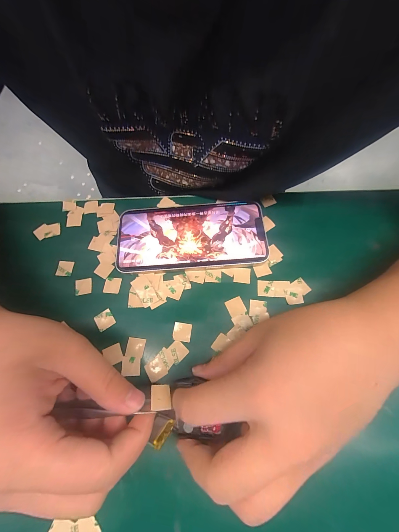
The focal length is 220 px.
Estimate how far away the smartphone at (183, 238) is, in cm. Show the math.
Opposite edges: (117, 242), (266, 234)
Real span across the line of sight: about 14.9 cm
Span in pixels = sqrt((266 - 117)^2 + (242 - 234)^2) = 149 px
Depth = focal length * real span / span in pixels = 220 * 14.9 / 149 = 22.0 cm
